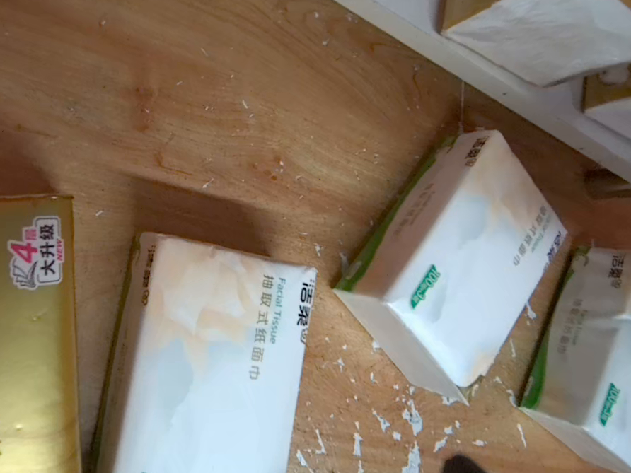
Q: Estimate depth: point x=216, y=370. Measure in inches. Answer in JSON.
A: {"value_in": 8.6}
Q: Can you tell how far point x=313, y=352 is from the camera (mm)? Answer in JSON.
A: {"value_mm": 315}
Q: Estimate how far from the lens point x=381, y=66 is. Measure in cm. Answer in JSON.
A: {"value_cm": 34.7}
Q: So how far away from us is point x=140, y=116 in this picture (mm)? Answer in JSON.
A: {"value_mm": 249}
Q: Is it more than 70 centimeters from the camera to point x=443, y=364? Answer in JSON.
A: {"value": false}
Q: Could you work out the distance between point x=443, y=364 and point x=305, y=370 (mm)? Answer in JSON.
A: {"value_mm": 78}
